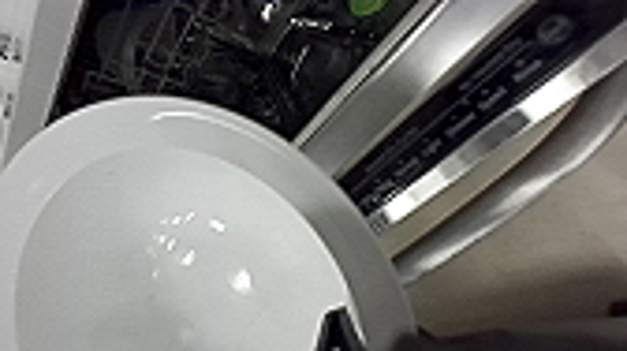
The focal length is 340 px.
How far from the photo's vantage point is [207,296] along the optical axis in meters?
0.178

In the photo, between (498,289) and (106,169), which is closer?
(106,169)

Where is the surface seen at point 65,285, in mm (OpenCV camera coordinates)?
(-130, 58, 177)

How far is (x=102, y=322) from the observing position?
0.589 feet

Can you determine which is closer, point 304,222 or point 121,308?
point 304,222

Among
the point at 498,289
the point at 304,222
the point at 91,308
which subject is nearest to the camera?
the point at 304,222

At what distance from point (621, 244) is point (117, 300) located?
0.805m

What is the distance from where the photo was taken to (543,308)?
2.251 feet

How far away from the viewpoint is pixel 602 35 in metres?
0.184

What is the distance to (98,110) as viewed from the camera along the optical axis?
162 millimetres

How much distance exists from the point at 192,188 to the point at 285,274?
6.3cm

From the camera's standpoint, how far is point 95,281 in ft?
0.583

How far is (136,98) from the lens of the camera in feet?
0.531

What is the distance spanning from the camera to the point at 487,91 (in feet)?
0.705

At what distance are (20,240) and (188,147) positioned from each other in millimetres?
105

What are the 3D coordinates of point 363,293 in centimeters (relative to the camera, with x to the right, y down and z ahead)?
(2.2, 5.0, 14.3)

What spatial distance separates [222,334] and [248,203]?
75 mm

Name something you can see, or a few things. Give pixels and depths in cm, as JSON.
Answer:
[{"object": "bowl", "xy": [188, 244], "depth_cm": 17.6}]
